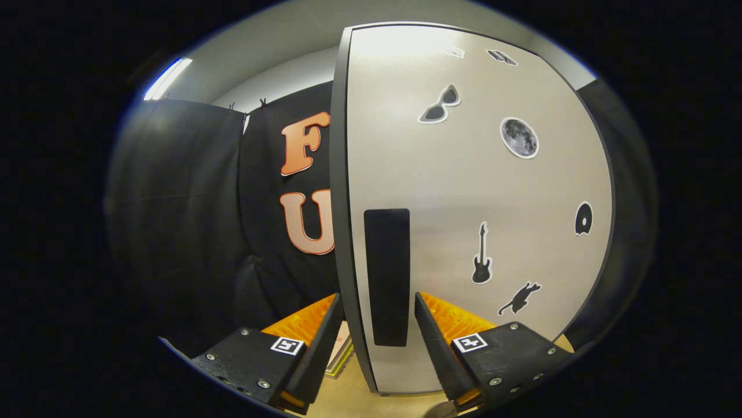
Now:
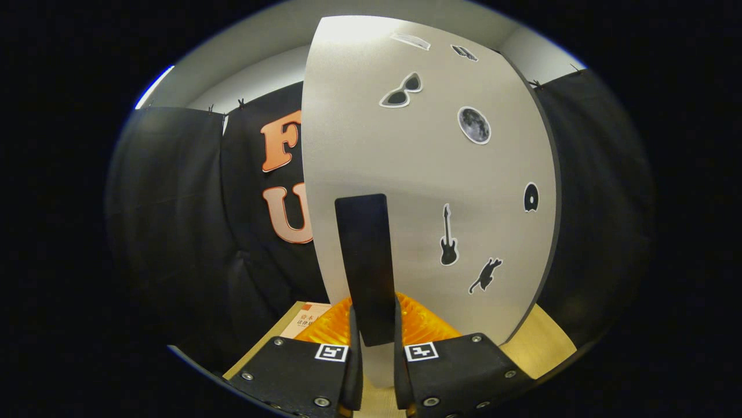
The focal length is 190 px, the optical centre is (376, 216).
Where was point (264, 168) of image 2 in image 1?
[283, 172]
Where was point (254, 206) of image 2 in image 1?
[270, 210]
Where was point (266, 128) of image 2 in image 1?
[287, 129]
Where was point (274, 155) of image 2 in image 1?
[294, 159]
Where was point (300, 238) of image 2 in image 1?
[316, 248]
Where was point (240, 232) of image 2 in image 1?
[253, 236]
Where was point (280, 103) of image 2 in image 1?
[303, 104]
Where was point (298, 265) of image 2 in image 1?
[312, 275]
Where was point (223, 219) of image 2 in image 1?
[237, 221]
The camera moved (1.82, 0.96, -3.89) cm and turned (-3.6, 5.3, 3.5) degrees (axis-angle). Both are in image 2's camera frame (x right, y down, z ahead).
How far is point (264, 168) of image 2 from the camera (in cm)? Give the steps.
Same point in image 1: (283, 172)
Lens distortion: too large to triangulate
Estimated depth ≈ 74.2 cm
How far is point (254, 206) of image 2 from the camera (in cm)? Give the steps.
Same point in image 1: (270, 210)
Lens distortion: too large to triangulate
Estimated depth ≈ 77.1 cm
